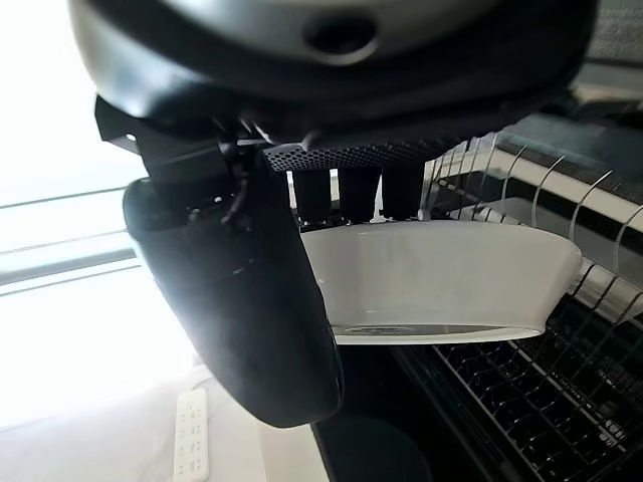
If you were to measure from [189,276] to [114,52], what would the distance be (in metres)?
0.038

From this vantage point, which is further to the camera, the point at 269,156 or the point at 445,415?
the point at 445,415

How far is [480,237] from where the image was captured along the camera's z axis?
0.107 metres

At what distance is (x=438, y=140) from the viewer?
0.235 ft

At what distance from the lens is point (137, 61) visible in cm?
4.4

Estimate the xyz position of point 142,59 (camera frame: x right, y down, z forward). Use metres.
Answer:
(-0.025, -0.027, 0.043)

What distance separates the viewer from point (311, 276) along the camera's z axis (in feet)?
0.252

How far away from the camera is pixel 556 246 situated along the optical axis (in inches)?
4.55

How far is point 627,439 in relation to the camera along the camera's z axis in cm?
27.1

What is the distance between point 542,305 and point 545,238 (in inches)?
1.12

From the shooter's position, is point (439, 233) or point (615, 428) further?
point (615, 428)

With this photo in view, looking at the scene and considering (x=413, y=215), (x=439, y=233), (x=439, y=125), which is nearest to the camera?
(x=439, y=125)

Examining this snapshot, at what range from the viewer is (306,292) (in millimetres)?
73

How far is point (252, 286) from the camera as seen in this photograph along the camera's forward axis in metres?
0.064

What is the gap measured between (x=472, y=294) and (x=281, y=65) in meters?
0.102

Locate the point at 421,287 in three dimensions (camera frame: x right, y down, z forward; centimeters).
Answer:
(3.7, 1.3, 11.1)

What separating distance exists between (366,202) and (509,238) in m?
0.055
